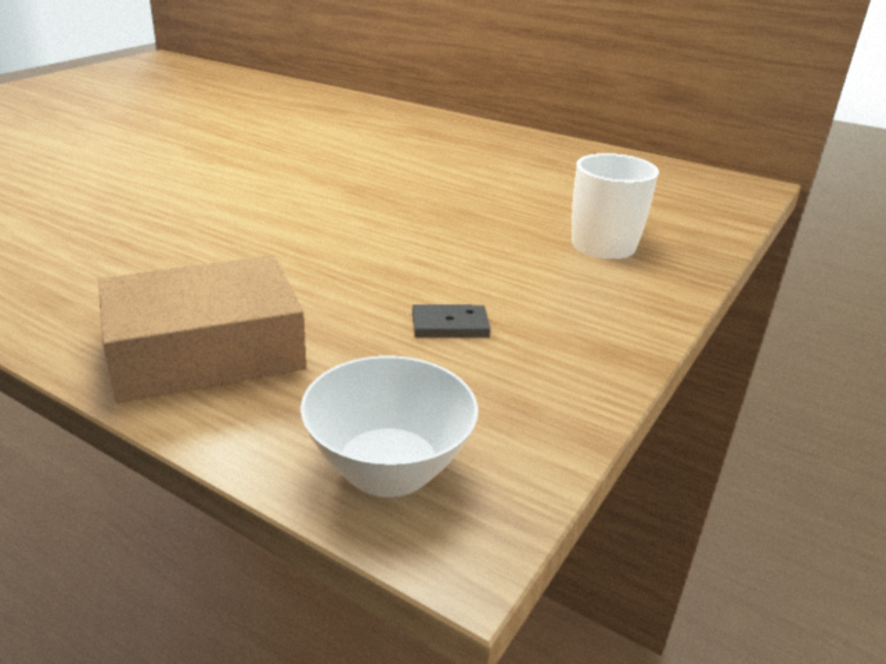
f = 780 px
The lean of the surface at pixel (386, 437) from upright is 90 degrees.
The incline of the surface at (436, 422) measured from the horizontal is 59 degrees.
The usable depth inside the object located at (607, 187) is 7 cm.
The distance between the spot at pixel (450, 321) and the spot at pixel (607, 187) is 21 cm.
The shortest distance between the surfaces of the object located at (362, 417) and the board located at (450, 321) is 11 cm.
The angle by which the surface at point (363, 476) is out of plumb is 27 degrees.
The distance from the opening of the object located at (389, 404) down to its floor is 4 cm.
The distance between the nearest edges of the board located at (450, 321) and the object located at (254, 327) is 9 cm.
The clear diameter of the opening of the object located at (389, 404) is 10 cm.
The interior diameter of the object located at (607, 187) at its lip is 7 cm.
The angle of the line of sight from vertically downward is 58 degrees.
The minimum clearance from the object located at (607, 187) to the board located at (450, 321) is 16 cm.
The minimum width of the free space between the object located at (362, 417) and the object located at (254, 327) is 7 cm.
